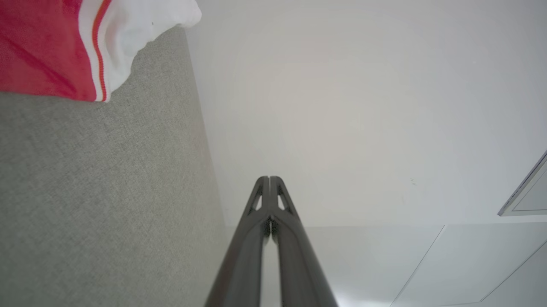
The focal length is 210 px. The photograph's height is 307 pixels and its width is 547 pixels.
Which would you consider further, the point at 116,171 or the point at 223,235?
the point at 223,235

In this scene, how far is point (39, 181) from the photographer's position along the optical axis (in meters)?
0.119

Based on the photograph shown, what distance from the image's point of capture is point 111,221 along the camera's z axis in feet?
0.559

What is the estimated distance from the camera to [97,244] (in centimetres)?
15.8

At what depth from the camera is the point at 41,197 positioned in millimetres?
120

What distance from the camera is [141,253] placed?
206 millimetres

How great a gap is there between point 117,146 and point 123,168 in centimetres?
2.1

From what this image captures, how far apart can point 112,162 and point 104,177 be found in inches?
0.55

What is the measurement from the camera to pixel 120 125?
18.2cm

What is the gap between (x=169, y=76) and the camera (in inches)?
10.64

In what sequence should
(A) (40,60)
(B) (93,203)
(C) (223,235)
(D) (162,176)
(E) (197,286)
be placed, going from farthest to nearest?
(C) (223,235)
(E) (197,286)
(D) (162,176)
(B) (93,203)
(A) (40,60)

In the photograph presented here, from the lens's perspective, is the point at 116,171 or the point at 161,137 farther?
the point at 161,137

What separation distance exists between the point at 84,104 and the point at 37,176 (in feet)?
0.190

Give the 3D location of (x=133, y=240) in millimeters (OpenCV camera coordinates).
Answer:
(-130, 89, 196)

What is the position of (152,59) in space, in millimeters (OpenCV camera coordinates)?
(-134, -99, 233)

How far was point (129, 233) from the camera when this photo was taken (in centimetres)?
19.0

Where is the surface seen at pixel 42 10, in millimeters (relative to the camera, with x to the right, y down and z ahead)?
(-128, -77, 108)

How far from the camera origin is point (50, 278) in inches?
4.91

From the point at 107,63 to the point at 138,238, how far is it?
6.35 inches

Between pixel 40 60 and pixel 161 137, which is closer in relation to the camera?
pixel 40 60

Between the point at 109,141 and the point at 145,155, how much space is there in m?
0.046

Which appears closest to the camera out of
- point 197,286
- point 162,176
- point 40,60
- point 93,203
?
point 40,60

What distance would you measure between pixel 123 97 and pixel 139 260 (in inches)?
6.20
